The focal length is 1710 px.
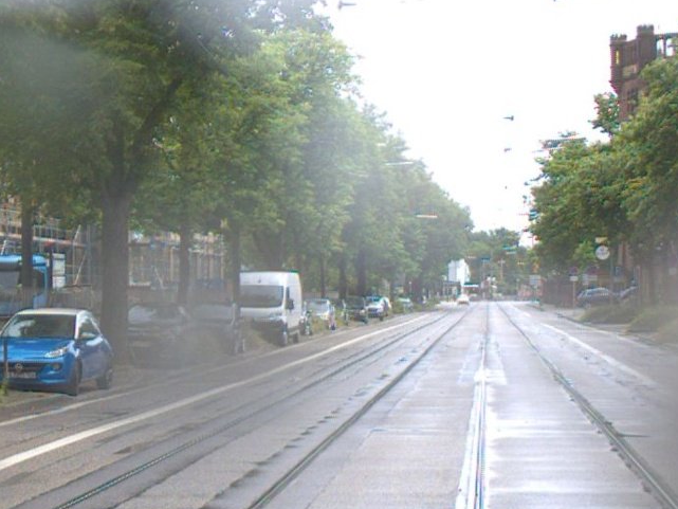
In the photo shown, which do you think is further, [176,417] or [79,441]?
[176,417]

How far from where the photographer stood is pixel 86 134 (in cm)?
3212

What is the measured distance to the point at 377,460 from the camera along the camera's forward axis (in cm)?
1599

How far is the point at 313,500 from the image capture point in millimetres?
12948

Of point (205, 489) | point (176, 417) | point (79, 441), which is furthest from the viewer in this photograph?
point (176, 417)

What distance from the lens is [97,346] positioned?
31345 mm

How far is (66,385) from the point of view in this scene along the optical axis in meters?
29.7

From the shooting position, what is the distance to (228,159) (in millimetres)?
45808

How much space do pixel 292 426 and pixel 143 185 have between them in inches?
1004

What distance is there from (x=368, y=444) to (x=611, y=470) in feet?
10.9

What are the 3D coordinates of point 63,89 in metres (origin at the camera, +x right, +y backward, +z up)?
(-5.30, -32.67, 3.03)

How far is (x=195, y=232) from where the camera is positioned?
154 feet

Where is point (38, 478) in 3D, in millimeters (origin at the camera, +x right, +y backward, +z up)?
(-2678, -15061, -1912)

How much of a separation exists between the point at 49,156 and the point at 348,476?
2150 cm

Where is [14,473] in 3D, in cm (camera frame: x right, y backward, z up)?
(-299, -1550, -192)

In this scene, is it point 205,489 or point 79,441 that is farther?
point 79,441

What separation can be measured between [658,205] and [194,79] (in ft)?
123

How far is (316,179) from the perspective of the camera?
68.4 metres

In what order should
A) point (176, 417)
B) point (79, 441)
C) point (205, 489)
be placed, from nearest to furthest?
point (205, 489), point (79, 441), point (176, 417)

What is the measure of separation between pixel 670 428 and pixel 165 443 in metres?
5.97

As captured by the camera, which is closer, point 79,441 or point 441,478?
point 441,478

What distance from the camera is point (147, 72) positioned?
111 feet

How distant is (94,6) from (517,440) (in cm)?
2020
